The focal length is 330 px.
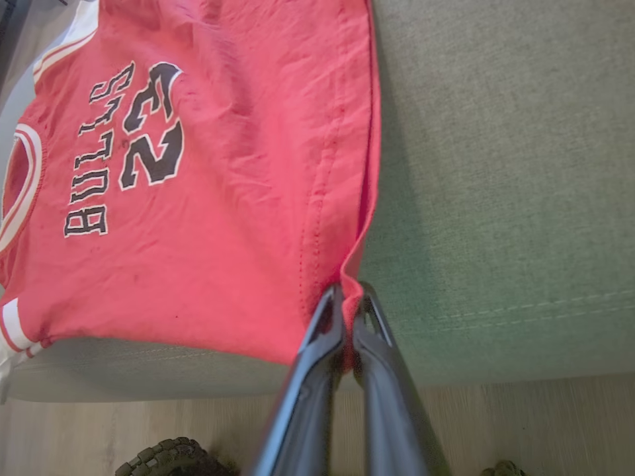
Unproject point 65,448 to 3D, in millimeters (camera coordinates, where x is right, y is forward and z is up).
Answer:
(-720, 909, -599)

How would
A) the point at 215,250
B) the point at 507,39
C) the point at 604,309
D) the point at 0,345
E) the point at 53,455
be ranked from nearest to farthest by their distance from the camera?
the point at 604,309 < the point at 507,39 < the point at 215,250 < the point at 0,345 < the point at 53,455

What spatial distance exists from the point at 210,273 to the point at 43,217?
0.770ft

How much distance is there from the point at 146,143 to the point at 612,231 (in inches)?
11.28

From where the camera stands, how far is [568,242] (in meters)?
0.127

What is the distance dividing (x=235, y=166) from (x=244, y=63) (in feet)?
0.276

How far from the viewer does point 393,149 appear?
16.7cm

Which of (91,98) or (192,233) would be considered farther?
(91,98)

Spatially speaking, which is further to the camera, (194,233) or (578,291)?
(194,233)

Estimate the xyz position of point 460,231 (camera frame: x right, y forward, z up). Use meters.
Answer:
(0.067, 0.148, 0.003)

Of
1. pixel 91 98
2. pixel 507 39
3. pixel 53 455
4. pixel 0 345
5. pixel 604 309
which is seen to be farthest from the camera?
pixel 53 455

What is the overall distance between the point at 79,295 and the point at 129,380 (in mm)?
94

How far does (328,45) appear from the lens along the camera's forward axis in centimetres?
19.2

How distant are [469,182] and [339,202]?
0.062 m

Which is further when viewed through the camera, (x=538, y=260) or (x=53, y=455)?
(x=53, y=455)

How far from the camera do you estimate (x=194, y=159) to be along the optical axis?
220 millimetres

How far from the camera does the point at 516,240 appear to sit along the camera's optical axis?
0.445 ft

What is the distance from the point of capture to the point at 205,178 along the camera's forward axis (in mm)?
209

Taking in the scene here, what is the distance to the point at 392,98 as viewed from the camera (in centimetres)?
17.0

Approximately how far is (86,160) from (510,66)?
32.7 centimetres

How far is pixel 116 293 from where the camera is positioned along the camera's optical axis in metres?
0.225

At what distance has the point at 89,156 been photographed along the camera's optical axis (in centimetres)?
30.1

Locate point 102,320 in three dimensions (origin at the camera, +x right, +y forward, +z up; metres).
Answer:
(-0.141, 0.220, -0.055)
